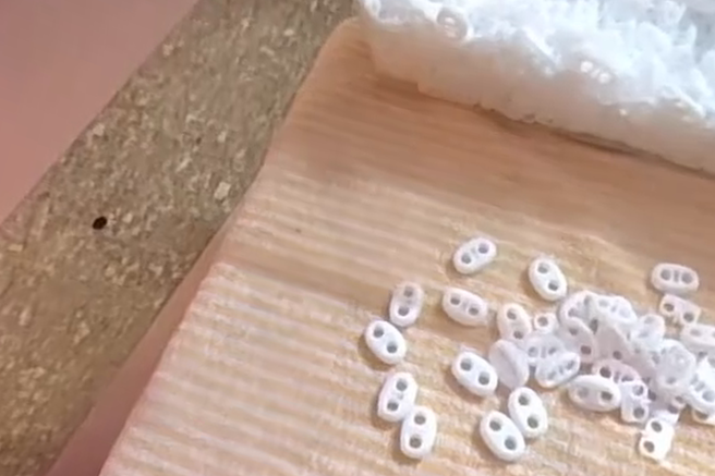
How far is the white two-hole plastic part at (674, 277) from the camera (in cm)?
38.8
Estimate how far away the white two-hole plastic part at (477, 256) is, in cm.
39.6
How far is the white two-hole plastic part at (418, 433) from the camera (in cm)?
35.1
